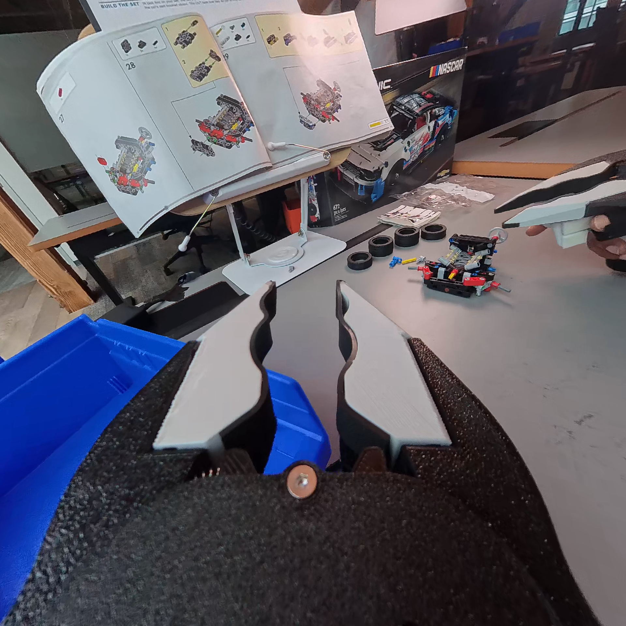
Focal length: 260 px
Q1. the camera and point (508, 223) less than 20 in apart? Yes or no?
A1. Yes.

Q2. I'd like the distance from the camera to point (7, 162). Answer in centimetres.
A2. Around 243.1 cm.

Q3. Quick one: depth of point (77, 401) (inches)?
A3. Around 11.4 in.

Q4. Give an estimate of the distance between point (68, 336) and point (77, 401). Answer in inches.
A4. Around 2.9 in.

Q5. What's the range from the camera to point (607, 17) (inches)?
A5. Around 110.3 in.

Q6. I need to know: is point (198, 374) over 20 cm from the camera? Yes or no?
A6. No.

